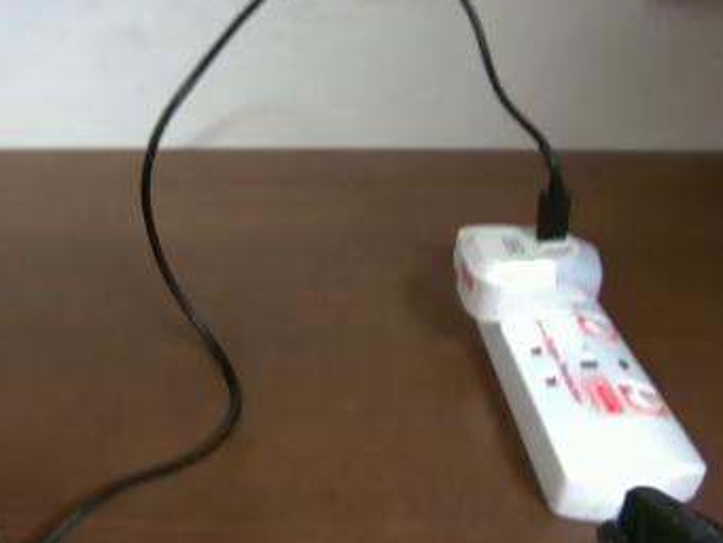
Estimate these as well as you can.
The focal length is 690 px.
**Question:** Next: the spot at pixel column 459, row 278 or the spot at pixel column 49, row 32, which is closer to the camera?
**Answer:** spot at pixel column 459, row 278

**Question:** Measured from the camera, is the spot at pixel column 688, row 278 farther than the spot at pixel column 565, row 71? (Y/N)
**Answer:** N.

**Question:** Q: distance between the spot at pixel column 459, row 278 and the spot at pixel column 49, row 32, in mm? A rough figure will do.
**Answer:** 384

**Question:** depth from camera for the spot at pixel column 389, row 149
[mm] A rough figure will do.
**Answer:** 613

**Question:** Calculate the distance from the spot at pixel column 688, row 278 to the spot at pixel column 408, row 372. [mm] A rough figure will do.
**Answer:** 217

**Question:** Depth of the spot at pixel column 162, row 240 from the viewer, in mm? A rough figure will do.
**Answer:** 457

